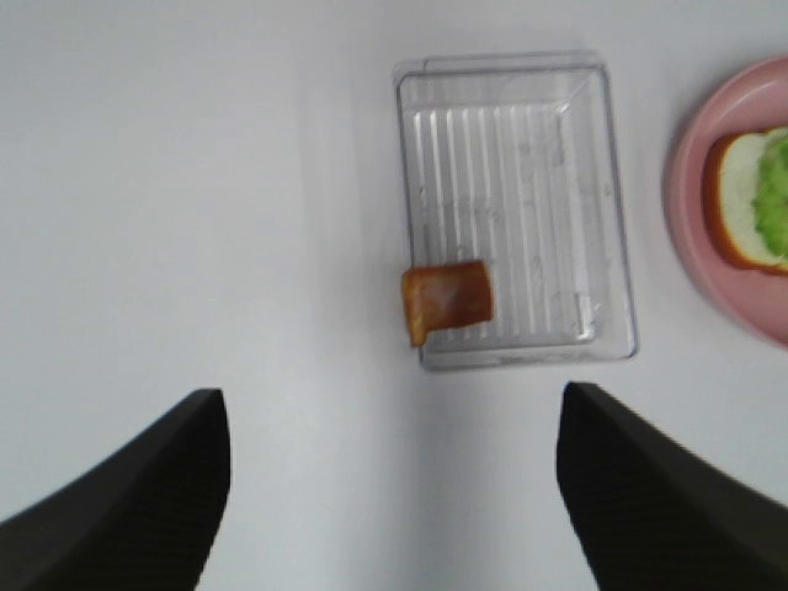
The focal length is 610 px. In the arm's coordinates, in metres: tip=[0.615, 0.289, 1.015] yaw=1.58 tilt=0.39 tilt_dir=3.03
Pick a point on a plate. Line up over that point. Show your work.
Plate: pixel (751, 101)
Going straight down, the gripper lands at: (360, 327)
Gap right in the image: about 0.269 m
Gap up in the image: about 0.159 m
Image right, in the arm's axes = (cos(yaw), sin(yaw)) = (cos(1.58), sin(1.58)) = (-0.009, 1.000)
Image up, in the arm's axes = (-sin(yaw), cos(yaw)) = (-1.000, -0.009)
Move = gap right * image right + gap up * image up = 0.269 * (-0.009, 1.000) + 0.159 * (-1.000, -0.009) = (-0.161, 0.268) m
Target = tip + move = (0.615, 0.289) + (-0.161, 0.268) = (0.454, 0.557) m
Distance to move = sqrt((-0.161)^2 + 0.268^2) = 0.313 m
Lined up to begin with (within 0.02 m)? 0.313 >= 0.02, so no
